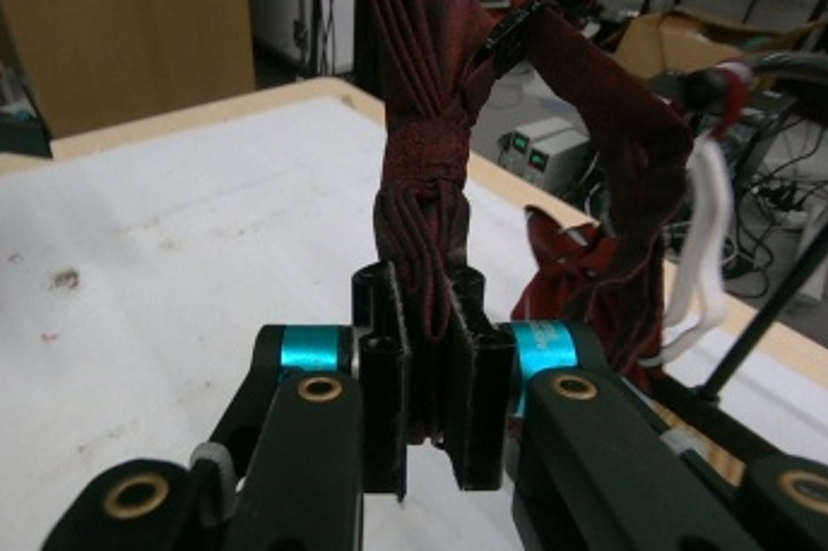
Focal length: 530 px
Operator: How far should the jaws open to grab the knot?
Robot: About 1.1 cm.
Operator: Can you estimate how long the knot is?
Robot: About 1.5 cm.
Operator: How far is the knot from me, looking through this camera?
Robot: About 9.7 cm.
